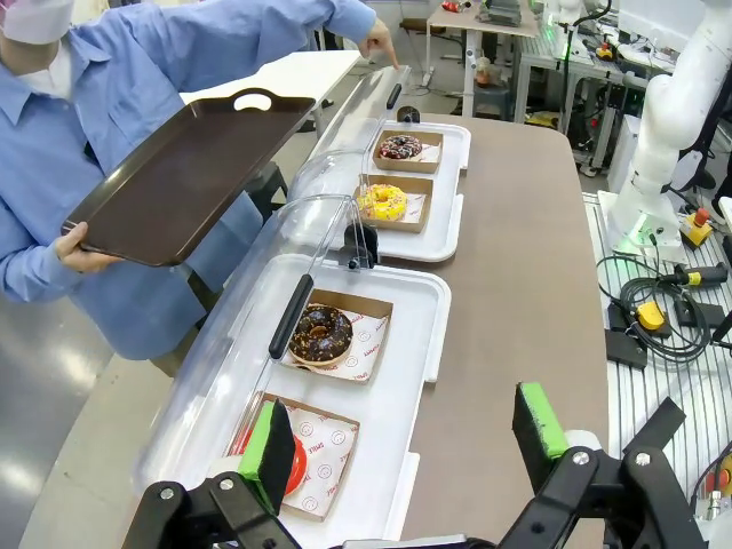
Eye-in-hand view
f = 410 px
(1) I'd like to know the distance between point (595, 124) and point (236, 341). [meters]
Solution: 2.837 meters
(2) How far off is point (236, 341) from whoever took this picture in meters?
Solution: 0.579 meters
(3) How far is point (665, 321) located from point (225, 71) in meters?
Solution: 0.981 meters
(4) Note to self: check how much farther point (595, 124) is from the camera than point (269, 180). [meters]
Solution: 0.678 meters
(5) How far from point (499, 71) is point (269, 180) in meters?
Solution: 1.915 meters
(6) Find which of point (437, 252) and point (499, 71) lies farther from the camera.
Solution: Point (499, 71)
